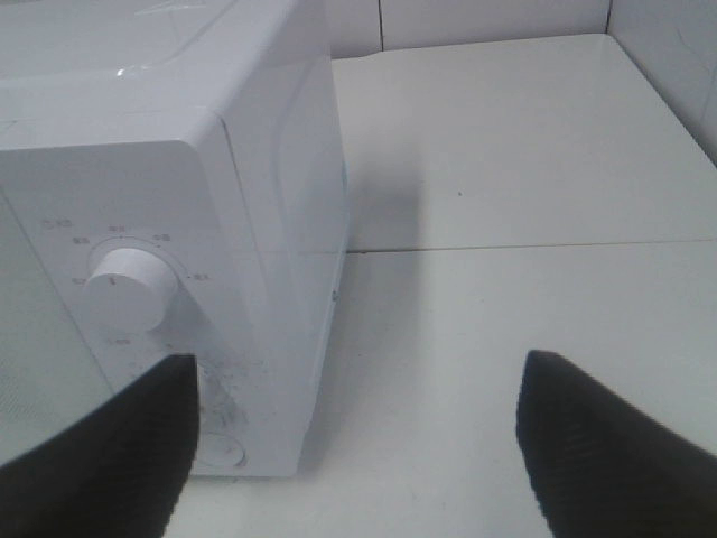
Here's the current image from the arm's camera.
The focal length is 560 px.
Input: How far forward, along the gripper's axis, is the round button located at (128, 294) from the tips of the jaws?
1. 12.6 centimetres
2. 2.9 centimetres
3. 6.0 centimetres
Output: 1
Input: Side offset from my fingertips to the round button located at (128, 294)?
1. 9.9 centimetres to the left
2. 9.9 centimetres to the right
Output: 1
